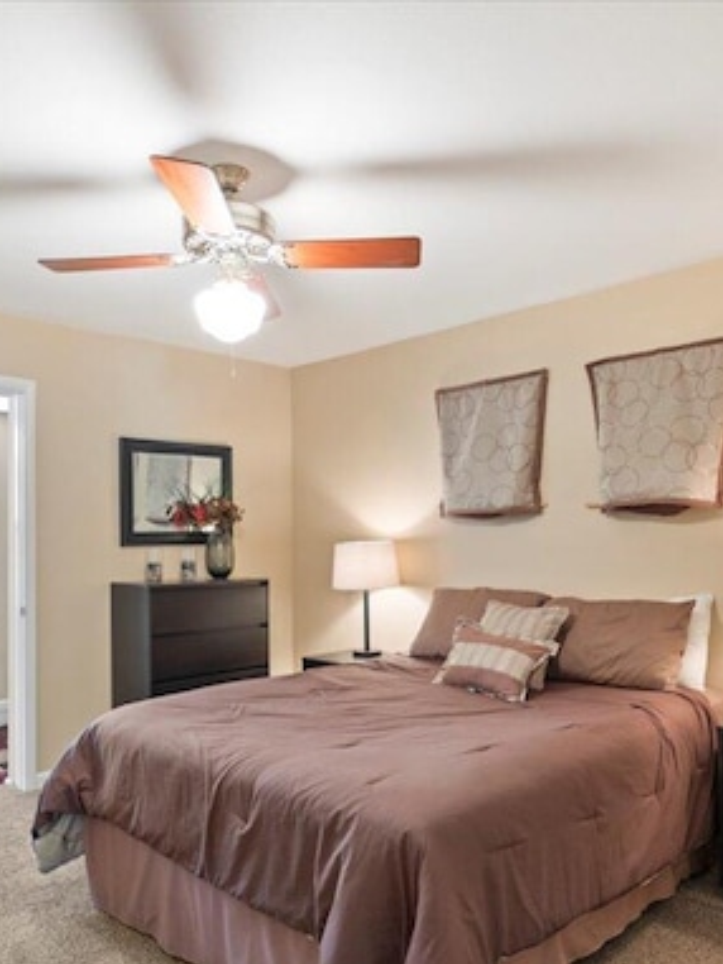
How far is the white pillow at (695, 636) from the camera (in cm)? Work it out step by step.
Opposite edges: (699, 593), (694, 690)
Actual size ≈ 38.1 cm
Size in pixels = √((699 - 694)² + (690 - 593)²) = 97 px
Focal length ≈ 800 px
Distance from the camera = focal length × actual size / size in pixels = 800 × 38.1 / 97 = 314.2 cm
